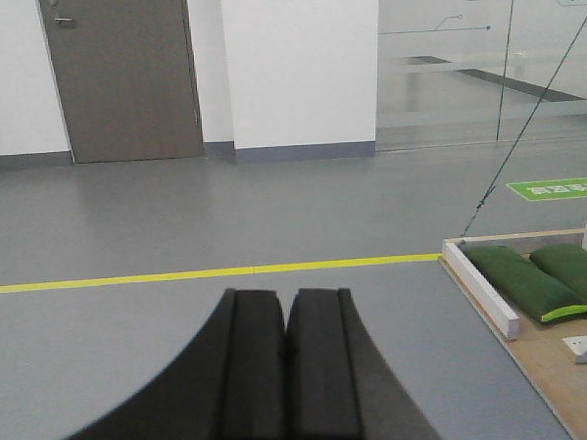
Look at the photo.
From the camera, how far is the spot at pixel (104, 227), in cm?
Roughly 237.7 cm from the viewpoint.
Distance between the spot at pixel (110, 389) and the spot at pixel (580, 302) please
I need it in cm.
Roughly 142.0 cm.
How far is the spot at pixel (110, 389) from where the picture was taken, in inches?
54.2 in.
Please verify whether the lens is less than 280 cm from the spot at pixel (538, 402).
yes
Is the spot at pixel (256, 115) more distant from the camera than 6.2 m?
no
